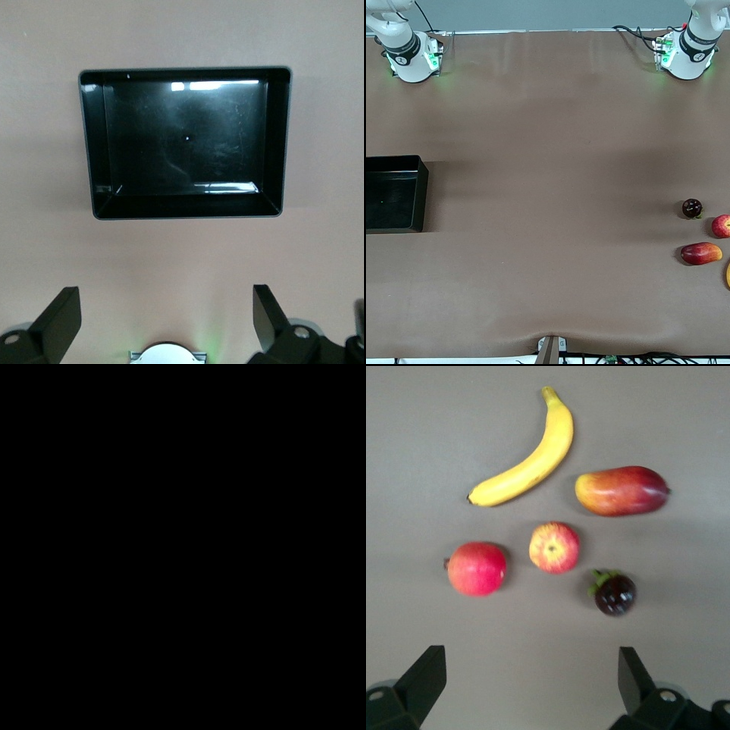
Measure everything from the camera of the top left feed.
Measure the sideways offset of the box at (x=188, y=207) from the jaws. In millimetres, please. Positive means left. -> -17
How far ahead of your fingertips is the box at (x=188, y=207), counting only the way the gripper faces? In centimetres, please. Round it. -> 38
